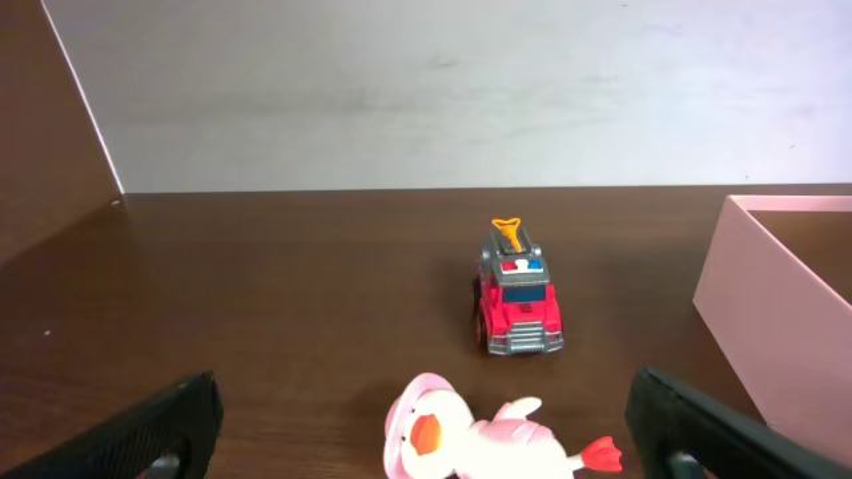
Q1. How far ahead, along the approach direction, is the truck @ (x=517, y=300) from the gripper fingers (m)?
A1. approximately 0.205 m

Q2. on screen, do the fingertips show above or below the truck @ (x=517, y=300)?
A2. below

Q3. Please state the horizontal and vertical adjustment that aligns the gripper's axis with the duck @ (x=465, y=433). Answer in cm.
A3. right 2.1 cm, down 12.8 cm

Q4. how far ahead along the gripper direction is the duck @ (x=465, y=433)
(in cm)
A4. approximately 9.6 cm

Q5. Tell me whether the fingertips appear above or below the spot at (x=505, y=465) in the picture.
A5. above

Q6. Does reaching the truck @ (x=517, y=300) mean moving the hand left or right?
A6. right

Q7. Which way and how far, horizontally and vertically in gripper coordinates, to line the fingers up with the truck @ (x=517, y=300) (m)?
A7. right 0.068 m, down 0.113 m

